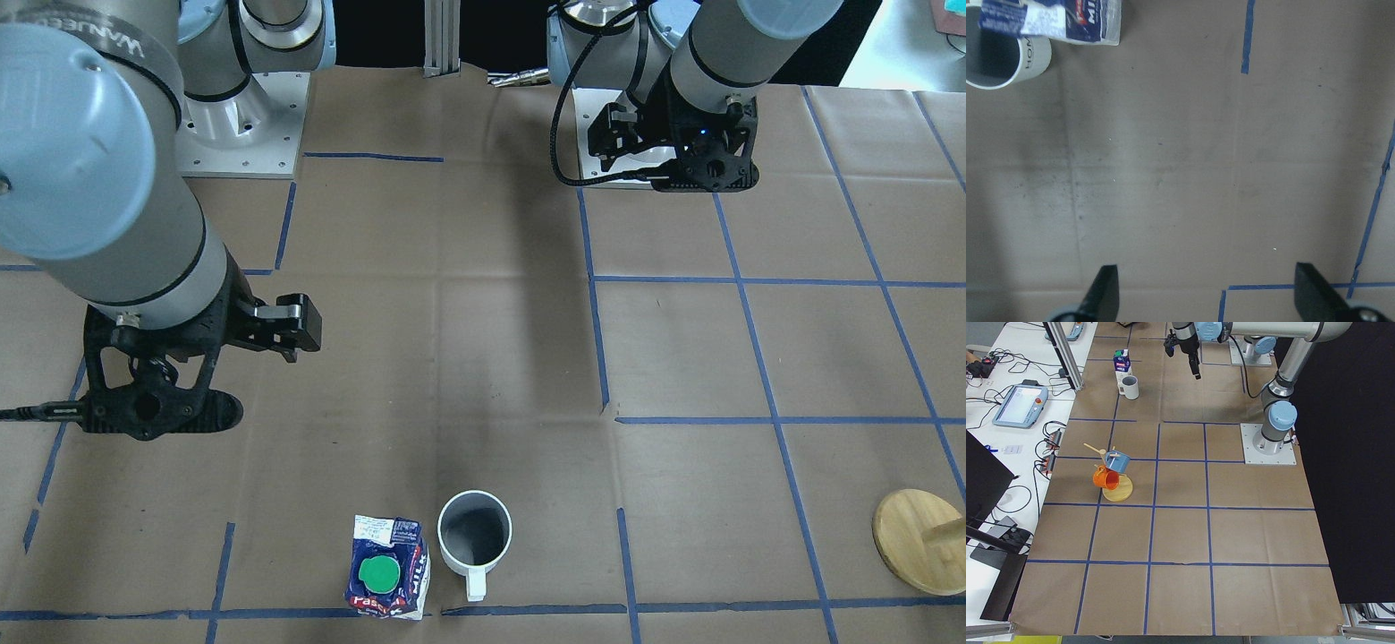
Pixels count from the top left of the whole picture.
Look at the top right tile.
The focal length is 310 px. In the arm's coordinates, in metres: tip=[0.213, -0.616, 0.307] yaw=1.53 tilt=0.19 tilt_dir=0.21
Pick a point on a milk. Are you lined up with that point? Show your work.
Milk: pixel (1066, 23)
Spot straight below the gripper: (1181, 142)
Gap right in the picture ≈ -0.091 m
Gap up in the picture ≈ 0.136 m
Picture right, in the arm's axes = (cos(yaw), sin(yaw)) = (cos(1.53), sin(1.53)) = (0.041, 0.999)
Picture up, in the arm's axes = (-sin(yaw), cos(yaw)) = (-0.999, 0.041)
Move = gap right * picture right + gap up * picture up = -0.091 * (0.041, 0.999) + 0.136 * (-0.999, 0.041) = (-0.140, -0.085) m
Target = tip + move = (0.213, -0.616) + (-0.140, -0.085) = (0.073, -0.701) m
Distance to move = sqrt((-0.140)^2 + (-0.085)^2) = 0.164 m
Lined up (within 0.02 m)? 0.164 >= 0.02, so no
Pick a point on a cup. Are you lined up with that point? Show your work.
Cup: pixel (1000, 59)
Spot straight below the gripper: (1181, 142)
Gap right in the picture ≈ -0.228 m
Gap up in the picture ≈ 0.118 m
Picture right, in the arm's axes = (cos(yaw), sin(yaw)) = (cos(1.53), sin(1.53)) = (0.041, 0.999)
Picture up, in the arm's axes = (-sin(yaw), cos(yaw)) = (-0.999, 0.041)
Move = gap right * picture right + gap up * picture up = -0.228 * (0.041, 0.999) + 0.118 * (-0.999, 0.041) = (-0.127, -0.223) m
Target = tip + move = (0.213, -0.616) + (-0.127, -0.223) = (0.086, -0.839) m
Distance to move = sqrt((-0.127)^2 + (-0.223)^2) = 0.257 m
Lined up (within 0.02 m)? 0.257 >= 0.02, so no
